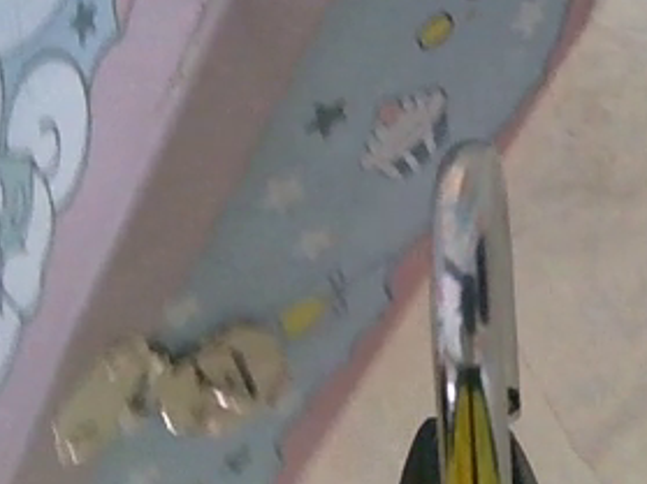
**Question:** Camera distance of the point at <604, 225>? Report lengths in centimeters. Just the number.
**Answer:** 14.8

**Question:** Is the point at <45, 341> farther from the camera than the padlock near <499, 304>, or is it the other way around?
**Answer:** point at <45, 341>

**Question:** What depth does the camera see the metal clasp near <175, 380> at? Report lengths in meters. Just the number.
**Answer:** 0.139

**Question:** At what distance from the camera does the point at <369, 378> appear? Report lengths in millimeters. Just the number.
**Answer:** 185

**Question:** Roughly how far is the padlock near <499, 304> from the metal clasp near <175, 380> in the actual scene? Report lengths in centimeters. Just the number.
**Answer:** 7.9

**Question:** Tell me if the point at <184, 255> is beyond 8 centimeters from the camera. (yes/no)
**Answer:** yes

